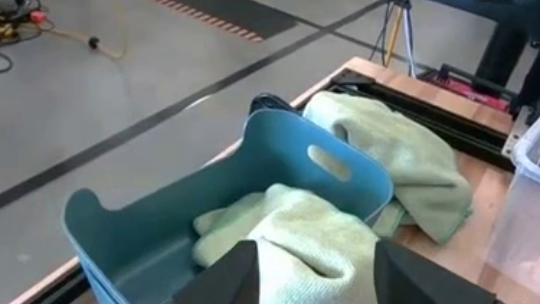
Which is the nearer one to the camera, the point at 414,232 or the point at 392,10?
the point at 414,232

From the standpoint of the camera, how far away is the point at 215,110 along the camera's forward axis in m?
2.348

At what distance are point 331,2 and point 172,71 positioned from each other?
1752 millimetres

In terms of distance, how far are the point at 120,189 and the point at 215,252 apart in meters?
1.449

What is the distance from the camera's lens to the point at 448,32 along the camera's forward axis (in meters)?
3.217

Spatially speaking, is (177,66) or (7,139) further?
(177,66)

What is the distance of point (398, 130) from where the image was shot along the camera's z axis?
626 mm

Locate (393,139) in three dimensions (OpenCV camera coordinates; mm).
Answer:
(152, -15, 575)

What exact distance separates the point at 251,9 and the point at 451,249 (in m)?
3.193

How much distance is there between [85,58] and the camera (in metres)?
2.634

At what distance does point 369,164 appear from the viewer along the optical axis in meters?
0.468

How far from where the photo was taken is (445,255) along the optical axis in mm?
539

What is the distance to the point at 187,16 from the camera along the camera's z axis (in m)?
3.247

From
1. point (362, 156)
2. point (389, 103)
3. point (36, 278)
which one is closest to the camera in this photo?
point (362, 156)

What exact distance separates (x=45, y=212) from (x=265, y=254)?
1557 millimetres

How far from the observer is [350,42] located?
3230 mm

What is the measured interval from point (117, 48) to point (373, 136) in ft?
8.190

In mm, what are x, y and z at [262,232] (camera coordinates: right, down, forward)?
(-6, 64, 366)

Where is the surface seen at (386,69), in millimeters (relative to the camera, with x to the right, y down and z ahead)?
(223, -156, 900)

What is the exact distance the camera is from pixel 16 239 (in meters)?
1.555

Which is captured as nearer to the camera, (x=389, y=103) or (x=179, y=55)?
(x=389, y=103)

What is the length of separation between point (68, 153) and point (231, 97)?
871mm

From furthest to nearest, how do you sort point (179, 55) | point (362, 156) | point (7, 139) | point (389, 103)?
point (179, 55)
point (7, 139)
point (389, 103)
point (362, 156)
